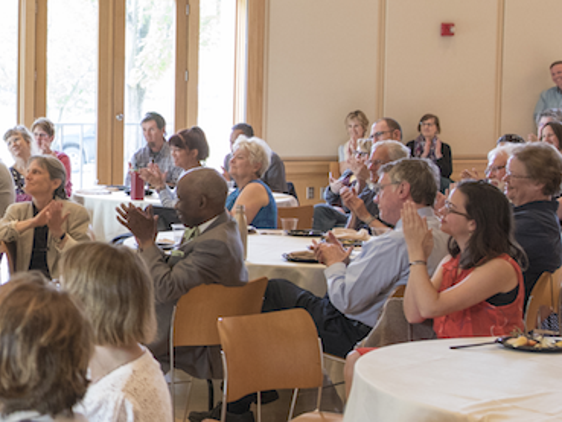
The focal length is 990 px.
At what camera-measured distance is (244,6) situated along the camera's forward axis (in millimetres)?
10452

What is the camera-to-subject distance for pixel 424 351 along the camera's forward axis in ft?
8.76

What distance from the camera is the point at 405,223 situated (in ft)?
10.4

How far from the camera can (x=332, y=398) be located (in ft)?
13.3

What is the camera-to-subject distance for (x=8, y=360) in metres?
1.40

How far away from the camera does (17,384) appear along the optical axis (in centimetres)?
140

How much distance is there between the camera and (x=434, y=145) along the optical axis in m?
10.6

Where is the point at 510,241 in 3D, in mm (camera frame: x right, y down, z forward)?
(699, 94, 3181)

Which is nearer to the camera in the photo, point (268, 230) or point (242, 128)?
point (268, 230)

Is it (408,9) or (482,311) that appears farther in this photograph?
(408,9)

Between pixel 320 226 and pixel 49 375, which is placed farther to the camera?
pixel 320 226

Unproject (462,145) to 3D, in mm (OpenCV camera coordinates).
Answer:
(2017, -739, 11585)

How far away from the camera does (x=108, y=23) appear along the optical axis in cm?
970

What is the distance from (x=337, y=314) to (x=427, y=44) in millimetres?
7866

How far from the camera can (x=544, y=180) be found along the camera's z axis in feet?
14.2

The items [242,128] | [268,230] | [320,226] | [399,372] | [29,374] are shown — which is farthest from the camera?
[242,128]

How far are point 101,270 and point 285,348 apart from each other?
1114 millimetres

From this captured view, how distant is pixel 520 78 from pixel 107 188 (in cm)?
543

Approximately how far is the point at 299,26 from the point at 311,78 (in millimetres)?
571

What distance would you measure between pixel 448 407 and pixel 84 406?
0.78m

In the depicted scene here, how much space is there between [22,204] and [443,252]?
7.77ft

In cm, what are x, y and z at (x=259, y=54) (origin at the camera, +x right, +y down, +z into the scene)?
(-23, -166, 1056)

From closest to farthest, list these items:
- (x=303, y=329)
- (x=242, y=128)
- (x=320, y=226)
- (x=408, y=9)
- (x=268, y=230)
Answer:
1. (x=303, y=329)
2. (x=268, y=230)
3. (x=320, y=226)
4. (x=242, y=128)
5. (x=408, y=9)
